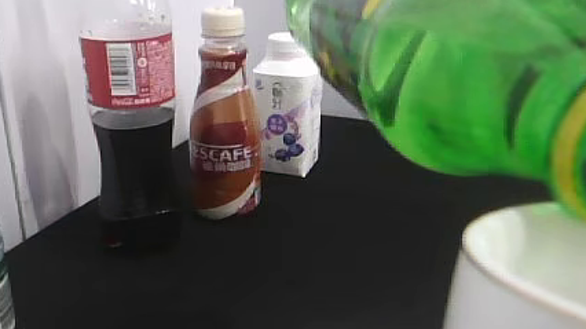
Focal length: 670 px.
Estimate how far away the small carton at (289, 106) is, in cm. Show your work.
Real size: about 13.5 cm
Opposite edges: (281, 31), (298, 176)
Size in the image = sqrt((298 - 281)^2 + (176 - 31)^2) = 146 px
Depth = focal length * real size / size in the image = 670 * 13.5 / 146 = 62.0 cm
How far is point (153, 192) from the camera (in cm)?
48.7
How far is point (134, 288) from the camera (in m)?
0.453
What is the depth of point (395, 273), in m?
0.467
